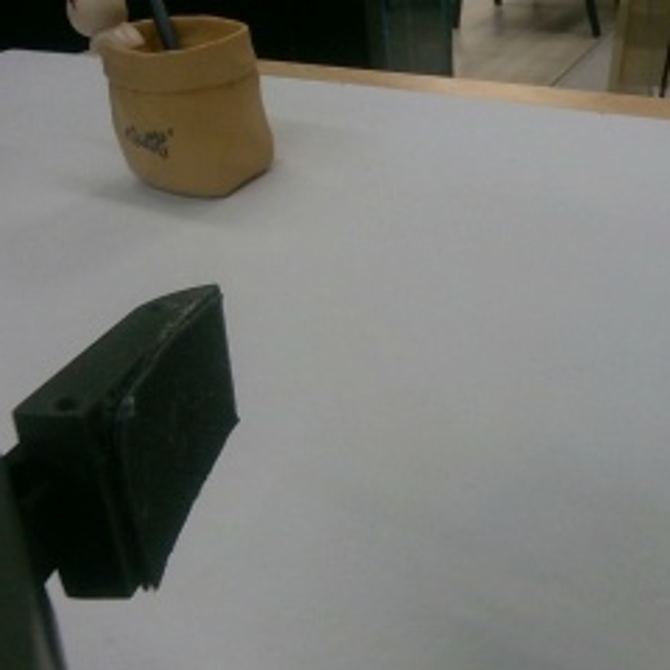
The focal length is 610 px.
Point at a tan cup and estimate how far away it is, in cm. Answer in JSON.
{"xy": [185, 90], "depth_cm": 29.5}
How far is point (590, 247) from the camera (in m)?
0.28
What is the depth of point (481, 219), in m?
0.30
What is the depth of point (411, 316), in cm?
24.3
